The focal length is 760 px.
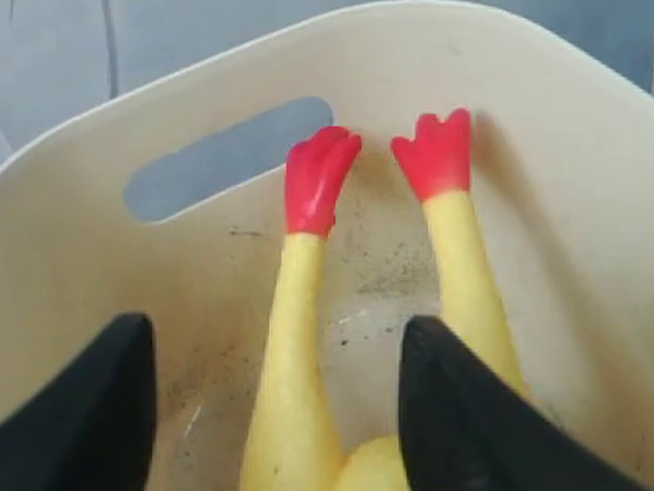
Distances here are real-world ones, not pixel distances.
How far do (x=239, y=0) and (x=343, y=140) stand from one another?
5.82 inches

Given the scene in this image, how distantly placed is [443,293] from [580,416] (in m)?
0.097

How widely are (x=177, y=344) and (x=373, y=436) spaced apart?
0.080 meters

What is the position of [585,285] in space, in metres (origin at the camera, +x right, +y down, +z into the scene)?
(0.077, 0.011, 0.239)

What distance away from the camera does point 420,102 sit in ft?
0.792

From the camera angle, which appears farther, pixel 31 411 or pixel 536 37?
pixel 536 37

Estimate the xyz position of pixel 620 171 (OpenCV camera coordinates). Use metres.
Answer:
(0.076, -0.020, 0.204)

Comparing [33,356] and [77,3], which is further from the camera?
[77,3]

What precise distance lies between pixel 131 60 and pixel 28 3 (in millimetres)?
56

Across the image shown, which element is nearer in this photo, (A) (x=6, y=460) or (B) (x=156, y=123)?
(A) (x=6, y=460)

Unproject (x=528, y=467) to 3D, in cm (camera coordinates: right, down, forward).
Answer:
(2.0, 2.2, 8.0)

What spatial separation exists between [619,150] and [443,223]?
0.160 ft

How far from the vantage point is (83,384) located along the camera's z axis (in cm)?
9.2

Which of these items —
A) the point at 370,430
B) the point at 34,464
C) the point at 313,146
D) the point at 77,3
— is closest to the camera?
the point at 34,464

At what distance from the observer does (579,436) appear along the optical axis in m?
0.281

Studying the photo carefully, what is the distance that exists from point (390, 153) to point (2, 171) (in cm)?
12.6

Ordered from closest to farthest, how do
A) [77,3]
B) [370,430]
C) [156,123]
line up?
1. [156,123]
2. [370,430]
3. [77,3]

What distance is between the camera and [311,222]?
23.6cm

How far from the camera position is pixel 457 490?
0.311 feet

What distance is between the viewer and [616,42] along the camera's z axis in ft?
1.528

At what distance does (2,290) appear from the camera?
0.192m

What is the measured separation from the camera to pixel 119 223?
9.26 inches

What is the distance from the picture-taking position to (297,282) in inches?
8.98
